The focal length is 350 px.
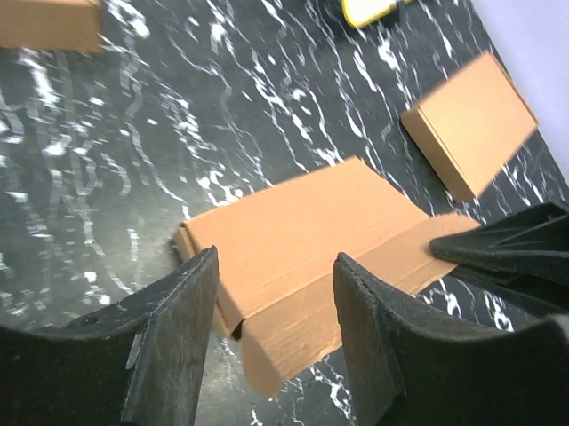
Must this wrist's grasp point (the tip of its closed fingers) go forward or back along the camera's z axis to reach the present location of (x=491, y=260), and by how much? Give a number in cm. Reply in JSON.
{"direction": "forward", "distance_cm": 6.0}

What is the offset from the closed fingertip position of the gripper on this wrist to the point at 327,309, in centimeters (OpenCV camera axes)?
(3.1, 3.7, 5.9)

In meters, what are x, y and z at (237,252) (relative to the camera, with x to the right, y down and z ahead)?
(-0.028, 0.026, 0.245)

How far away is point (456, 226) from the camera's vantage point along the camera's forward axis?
265mm

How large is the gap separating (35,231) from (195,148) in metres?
0.148

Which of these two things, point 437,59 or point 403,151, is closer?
point 403,151

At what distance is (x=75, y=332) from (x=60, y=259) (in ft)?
0.811

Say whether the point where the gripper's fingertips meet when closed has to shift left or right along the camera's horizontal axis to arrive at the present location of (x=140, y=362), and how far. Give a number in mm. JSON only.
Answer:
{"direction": "left", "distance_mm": 25}

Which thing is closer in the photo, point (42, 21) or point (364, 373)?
point (364, 373)

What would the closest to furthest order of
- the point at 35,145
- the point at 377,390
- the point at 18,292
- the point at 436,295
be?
1. the point at 377,390
2. the point at 18,292
3. the point at 35,145
4. the point at 436,295

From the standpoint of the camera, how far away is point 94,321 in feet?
0.241

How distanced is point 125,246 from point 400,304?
0.258 m

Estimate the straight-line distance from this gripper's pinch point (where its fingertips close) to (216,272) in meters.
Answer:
0.025

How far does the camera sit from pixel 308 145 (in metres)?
0.382

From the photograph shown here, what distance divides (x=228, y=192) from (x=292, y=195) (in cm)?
7.7

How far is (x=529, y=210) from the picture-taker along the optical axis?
229 millimetres

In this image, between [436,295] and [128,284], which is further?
[436,295]

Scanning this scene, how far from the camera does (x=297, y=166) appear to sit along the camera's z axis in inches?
14.61

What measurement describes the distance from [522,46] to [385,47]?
0.954 ft

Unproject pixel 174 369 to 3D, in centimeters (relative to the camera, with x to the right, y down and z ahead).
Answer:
(-2.7, 4.0, 9.0)

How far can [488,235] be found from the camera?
23.2 cm

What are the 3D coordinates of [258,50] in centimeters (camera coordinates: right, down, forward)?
(-2.2, -18.3, 38.5)

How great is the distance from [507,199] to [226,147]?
0.410m

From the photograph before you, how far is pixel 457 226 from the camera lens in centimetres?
26.5

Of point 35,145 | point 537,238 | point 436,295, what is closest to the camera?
point 537,238

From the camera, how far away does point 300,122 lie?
385 mm

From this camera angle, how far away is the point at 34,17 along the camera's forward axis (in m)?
0.270
